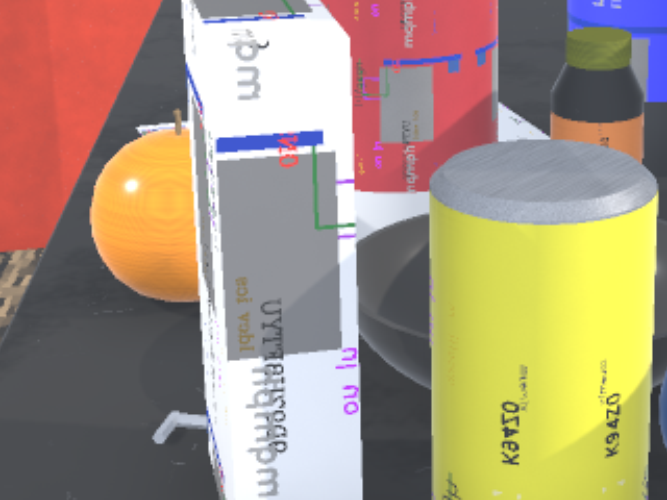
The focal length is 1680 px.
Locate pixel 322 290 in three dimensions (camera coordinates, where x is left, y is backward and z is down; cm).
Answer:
(0.3, -47.9, 1.1)

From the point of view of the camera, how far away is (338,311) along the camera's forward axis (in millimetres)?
482

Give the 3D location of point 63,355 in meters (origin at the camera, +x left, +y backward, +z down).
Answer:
(0.105, -0.670, 0.041)

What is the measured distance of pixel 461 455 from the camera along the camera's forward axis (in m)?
0.493

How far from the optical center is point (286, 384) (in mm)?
488

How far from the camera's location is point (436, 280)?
486mm

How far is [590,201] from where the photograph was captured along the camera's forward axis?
457 mm

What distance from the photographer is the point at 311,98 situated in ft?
1.505

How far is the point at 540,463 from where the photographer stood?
48.0 cm

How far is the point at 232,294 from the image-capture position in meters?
0.475

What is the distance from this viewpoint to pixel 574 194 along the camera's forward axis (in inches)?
18.16
